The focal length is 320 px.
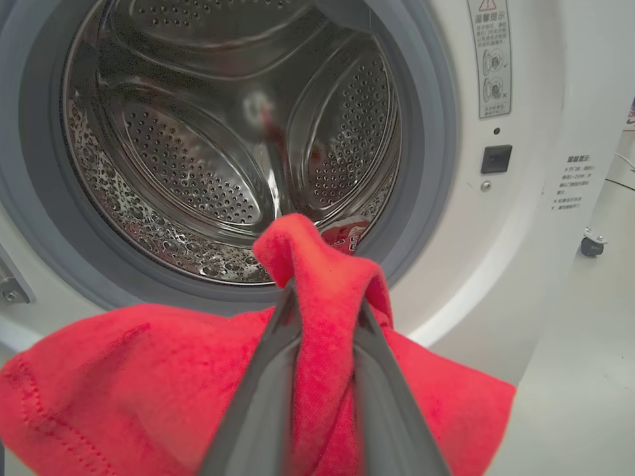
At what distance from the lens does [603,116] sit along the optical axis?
218mm

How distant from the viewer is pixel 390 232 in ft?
0.93

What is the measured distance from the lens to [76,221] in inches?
10.35

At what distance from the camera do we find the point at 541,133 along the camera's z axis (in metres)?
0.23

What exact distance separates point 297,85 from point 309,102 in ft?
0.10

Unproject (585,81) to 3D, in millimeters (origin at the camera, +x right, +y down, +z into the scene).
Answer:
(177, -104, 205)

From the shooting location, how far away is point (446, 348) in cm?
31.8

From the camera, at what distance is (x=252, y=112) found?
52.8 centimetres

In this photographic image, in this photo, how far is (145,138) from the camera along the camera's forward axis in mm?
547

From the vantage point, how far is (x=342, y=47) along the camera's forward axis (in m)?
0.48

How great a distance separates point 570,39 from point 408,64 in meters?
0.10

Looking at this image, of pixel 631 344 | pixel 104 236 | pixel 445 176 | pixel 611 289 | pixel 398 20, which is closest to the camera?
pixel 398 20

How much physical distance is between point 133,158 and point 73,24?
365 mm

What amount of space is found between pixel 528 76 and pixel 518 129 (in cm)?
3.6

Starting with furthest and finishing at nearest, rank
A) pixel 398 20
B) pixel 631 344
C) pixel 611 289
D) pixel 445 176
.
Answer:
pixel 611 289 → pixel 631 344 → pixel 445 176 → pixel 398 20

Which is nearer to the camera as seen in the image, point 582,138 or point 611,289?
point 582,138

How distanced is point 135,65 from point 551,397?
2.873 feet

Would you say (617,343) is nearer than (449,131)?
No

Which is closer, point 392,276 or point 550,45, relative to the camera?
point 550,45

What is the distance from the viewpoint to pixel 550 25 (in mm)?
192

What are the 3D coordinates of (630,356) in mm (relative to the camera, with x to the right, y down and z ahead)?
(632, 238, 590)

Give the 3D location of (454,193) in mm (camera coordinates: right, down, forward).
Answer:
(110, -35, 256)

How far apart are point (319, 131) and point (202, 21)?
0.737 ft
